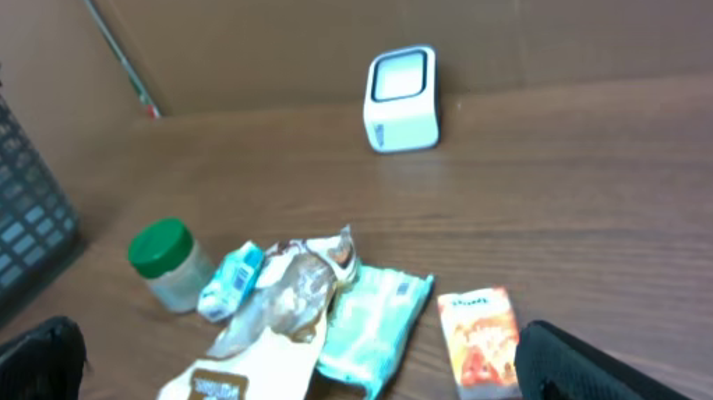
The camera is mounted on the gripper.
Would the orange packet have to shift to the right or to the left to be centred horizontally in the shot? Left.
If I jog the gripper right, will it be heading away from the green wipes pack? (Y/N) N.
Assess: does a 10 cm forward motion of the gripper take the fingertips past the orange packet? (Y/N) N.
